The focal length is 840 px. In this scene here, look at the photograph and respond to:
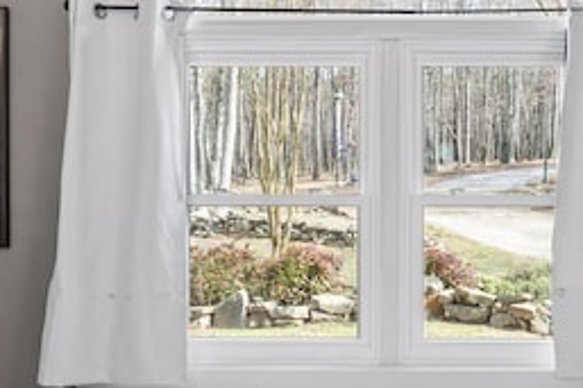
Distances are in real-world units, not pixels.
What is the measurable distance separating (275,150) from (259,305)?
0.52 m

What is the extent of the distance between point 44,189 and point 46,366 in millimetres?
555

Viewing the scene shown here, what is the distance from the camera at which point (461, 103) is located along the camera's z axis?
271cm

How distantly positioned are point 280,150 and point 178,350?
27.9 inches

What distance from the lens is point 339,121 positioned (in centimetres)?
277

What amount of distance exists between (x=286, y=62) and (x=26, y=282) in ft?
3.55

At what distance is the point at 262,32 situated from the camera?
9.06ft

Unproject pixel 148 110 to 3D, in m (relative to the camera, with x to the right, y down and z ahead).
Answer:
(-0.42, -0.25, 2.62)

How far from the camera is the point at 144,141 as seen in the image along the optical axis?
2.63 meters

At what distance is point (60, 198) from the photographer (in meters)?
2.70

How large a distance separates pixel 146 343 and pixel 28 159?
699 millimetres

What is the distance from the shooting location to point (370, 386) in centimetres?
270

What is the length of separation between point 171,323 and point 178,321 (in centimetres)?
2

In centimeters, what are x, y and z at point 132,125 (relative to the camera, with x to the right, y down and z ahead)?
(-47, -21, 266)

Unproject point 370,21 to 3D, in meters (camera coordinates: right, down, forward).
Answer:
(0.26, -0.55, 2.69)

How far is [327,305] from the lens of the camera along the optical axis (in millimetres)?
2824

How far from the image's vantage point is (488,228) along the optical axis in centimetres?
274

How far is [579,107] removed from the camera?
2.49m
